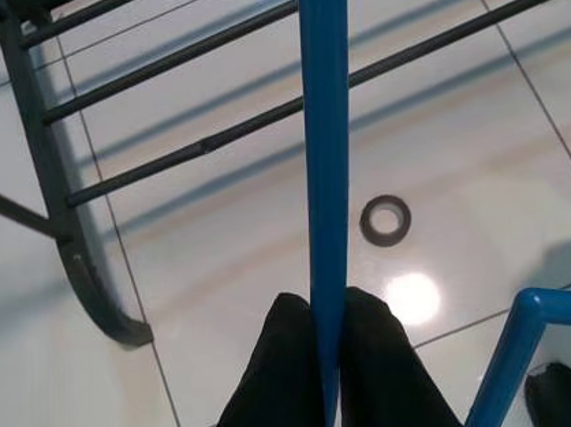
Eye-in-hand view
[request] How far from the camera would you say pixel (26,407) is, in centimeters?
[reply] 65.6 cm
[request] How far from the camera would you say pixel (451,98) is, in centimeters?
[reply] 68.6 cm
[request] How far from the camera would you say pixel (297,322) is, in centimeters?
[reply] 8.5 cm
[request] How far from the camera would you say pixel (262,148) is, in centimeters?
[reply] 70.0 cm
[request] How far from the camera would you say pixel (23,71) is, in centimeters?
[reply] 65.7 cm
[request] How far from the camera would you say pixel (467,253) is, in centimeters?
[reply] 63.2 cm
